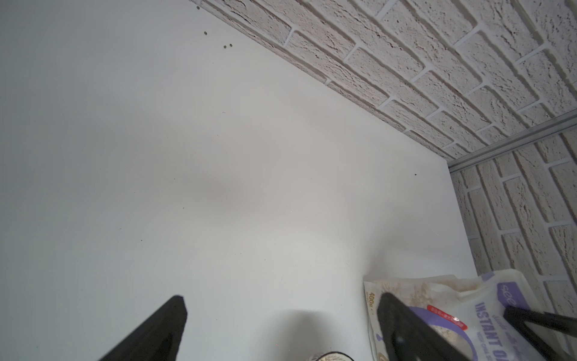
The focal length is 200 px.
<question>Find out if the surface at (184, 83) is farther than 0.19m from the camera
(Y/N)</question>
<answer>Y</answer>
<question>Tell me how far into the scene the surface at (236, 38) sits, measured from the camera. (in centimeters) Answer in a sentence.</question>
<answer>In this image, the depth of the surface at (236, 38) is roughly 41.6cm.</answer>
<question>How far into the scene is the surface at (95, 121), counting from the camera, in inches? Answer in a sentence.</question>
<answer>From where the picture was taken, the surface at (95, 121) is about 9.9in away.</answer>
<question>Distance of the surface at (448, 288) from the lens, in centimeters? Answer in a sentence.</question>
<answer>Relative to the camera, the surface at (448, 288) sits at a depth of 26.8cm.</answer>
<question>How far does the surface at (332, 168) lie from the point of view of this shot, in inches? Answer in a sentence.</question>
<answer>The camera sees the surface at (332, 168) at a depth of 16.4in.</answer>
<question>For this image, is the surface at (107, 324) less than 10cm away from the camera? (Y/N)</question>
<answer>N</answer>
